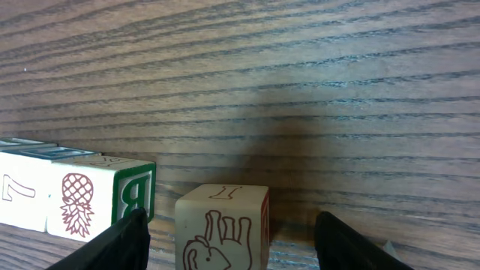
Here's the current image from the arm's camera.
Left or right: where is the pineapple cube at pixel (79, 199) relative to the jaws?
left
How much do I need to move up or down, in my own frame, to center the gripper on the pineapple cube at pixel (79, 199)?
up: 0.9 cm
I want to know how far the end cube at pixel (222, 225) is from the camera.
8.1 cm
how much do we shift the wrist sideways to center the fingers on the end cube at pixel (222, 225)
left: 0.5 cm
